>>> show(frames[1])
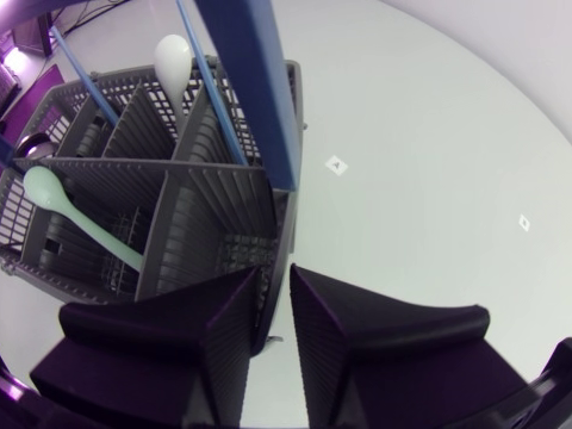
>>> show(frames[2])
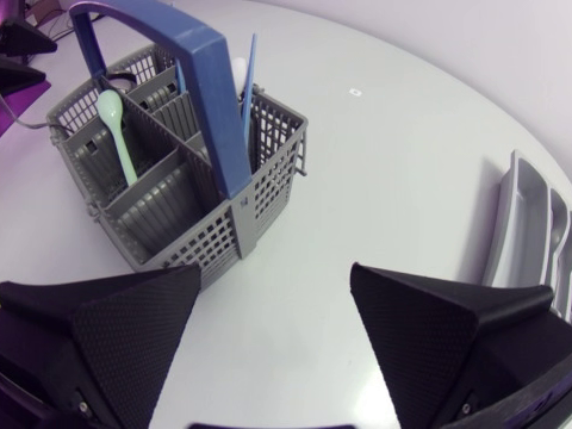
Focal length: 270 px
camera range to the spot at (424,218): 29.3 centimetres
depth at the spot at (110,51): 43.8 centimetres
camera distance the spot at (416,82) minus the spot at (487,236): 14.2 centimetres
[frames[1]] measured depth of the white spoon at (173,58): 13.2 centimetres
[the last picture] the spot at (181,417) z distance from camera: 18.0 centimetres
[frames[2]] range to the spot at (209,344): 21.7 centimetres
